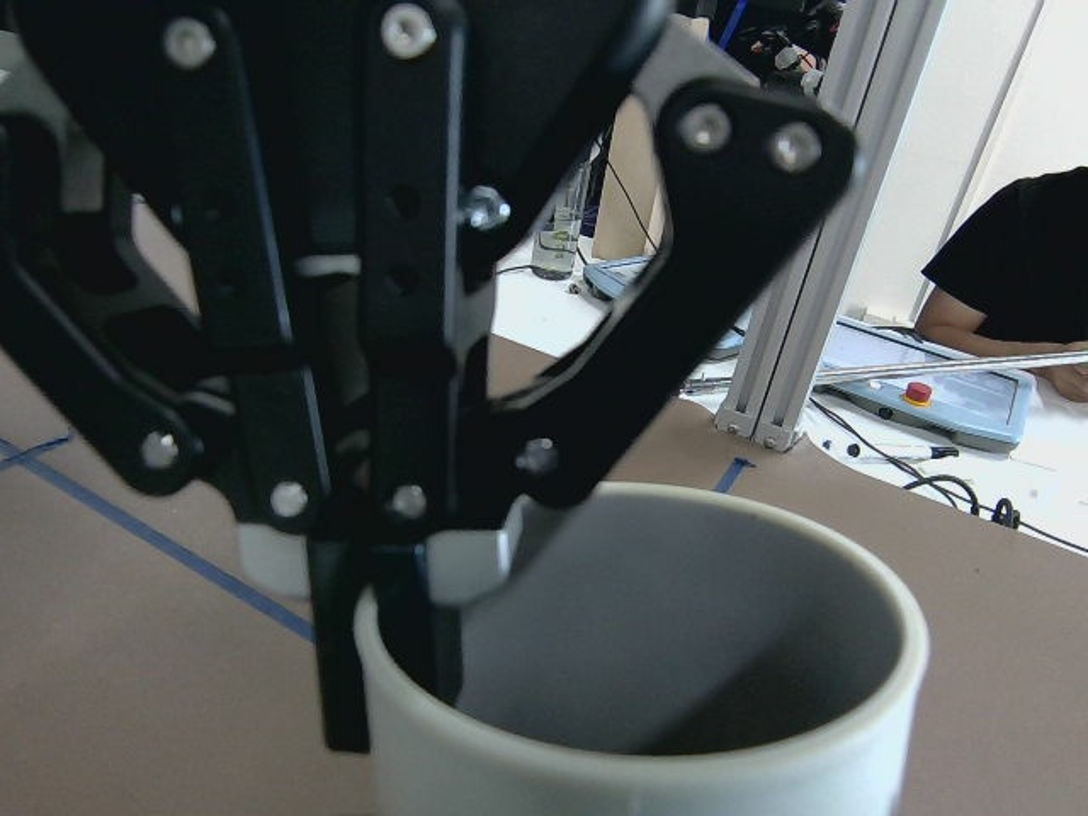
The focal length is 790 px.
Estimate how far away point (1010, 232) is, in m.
1.299
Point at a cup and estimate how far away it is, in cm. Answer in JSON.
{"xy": [685, 653], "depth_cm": 16.5}
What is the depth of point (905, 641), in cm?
12.0
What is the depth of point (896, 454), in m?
0.898
